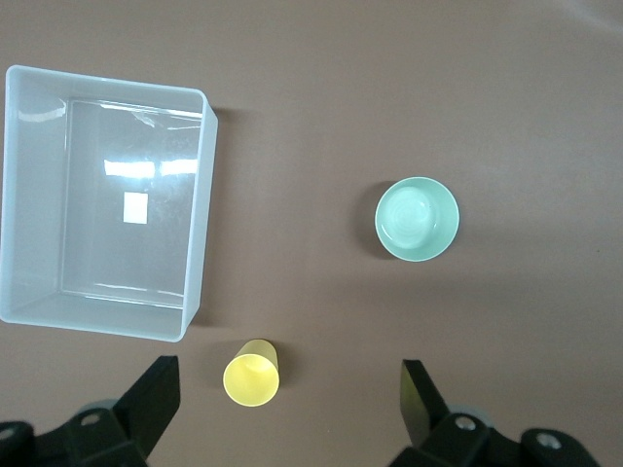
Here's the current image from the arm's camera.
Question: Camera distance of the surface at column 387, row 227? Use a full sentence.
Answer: The surface at column 387, row 227 lies at roughly 22.6 in from the camera.

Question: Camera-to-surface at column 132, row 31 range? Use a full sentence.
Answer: The camera sees the surface at column 132, row 31 at a depth of 21.4 in.

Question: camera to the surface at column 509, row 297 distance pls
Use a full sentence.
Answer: The surface at column 509, row 297 is at a depth of 23.2 in.

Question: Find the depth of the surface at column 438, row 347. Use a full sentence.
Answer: Looking through the camera, the surface at column 438, row 347 is about 23.5 in away.

